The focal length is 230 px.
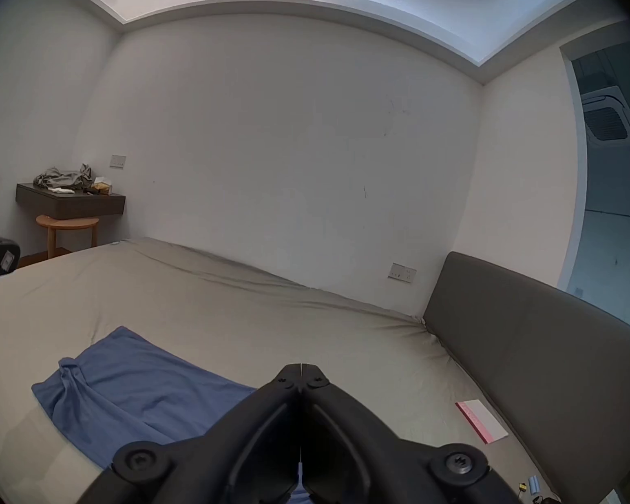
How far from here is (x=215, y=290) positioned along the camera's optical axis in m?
0.956

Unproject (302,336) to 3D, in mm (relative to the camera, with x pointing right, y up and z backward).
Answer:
(-44, -313, -820)

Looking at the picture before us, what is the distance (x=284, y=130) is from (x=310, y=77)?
416 millimetres

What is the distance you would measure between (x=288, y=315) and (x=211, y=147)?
3.677 feet

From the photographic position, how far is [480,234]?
3.706ft

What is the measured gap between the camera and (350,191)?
132.9 cm

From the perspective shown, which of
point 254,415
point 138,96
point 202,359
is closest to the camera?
point 254,415

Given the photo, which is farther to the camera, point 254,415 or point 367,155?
point 367,155

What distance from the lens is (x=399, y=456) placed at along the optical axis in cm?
4.3

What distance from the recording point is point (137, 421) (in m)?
0.270

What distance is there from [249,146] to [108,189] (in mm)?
1055

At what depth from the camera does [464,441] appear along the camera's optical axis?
16.81 inches

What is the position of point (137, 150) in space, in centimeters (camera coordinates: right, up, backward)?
(-126.4, 76.7, -125.3)

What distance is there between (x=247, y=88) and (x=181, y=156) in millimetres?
613

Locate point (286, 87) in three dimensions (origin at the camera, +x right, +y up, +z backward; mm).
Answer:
(-163, 1040, -1219)

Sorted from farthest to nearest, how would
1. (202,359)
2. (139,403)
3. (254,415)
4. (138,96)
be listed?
(138,96)
(202,359)
(139,403)
(254,415)

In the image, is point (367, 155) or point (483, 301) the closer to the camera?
point (483, 301)

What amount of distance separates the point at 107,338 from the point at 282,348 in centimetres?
54.4

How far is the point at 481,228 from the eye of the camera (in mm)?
1133

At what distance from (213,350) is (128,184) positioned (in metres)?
1.512

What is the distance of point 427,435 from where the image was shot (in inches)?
17.77

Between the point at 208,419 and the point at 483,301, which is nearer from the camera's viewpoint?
the point at 208,419

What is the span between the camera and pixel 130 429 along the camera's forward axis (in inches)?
9.68
